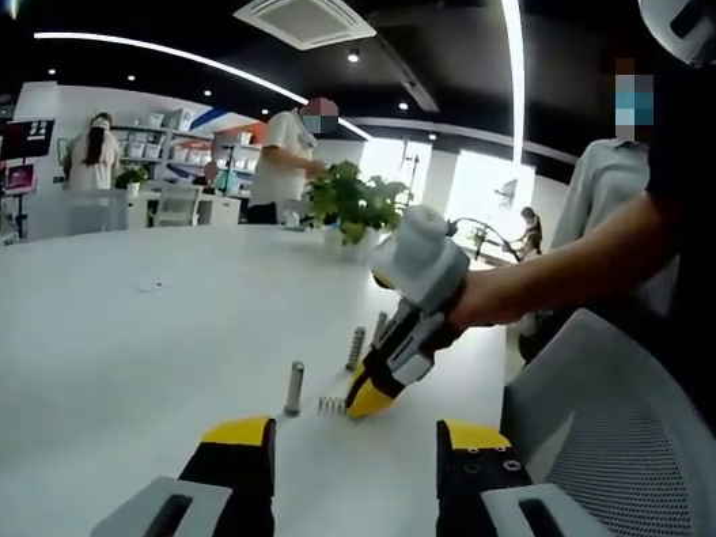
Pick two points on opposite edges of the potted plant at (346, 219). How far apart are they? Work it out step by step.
True span ~ 26.0 cm
Opposite edges: (332, 251), (365, 180)
Span in pixels = sqrt((365 - 332)**2 + (251 - 180)**2) = 78 px
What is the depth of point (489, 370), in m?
0.410
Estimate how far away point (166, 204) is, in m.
2.351
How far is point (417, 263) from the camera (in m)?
0.217
